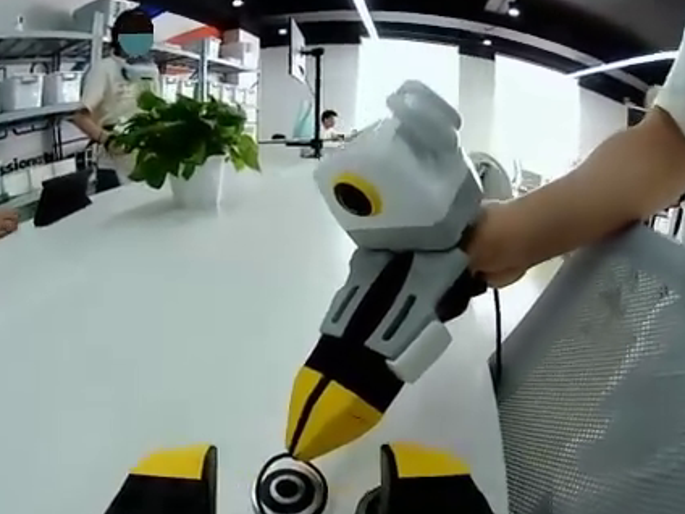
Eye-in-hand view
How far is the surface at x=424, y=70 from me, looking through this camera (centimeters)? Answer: Depth: 500.1 cm.
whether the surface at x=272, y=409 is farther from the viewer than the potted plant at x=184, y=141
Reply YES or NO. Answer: NO.
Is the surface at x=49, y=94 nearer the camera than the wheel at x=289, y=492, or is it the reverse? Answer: That's the wheel at x=289, y=492.
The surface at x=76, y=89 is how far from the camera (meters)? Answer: The surface at x=76, y=89 sits about 1.641 m away.
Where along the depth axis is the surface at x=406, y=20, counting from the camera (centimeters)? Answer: Roughly 423.0 cm.
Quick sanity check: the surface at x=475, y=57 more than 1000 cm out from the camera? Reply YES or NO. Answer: NO.
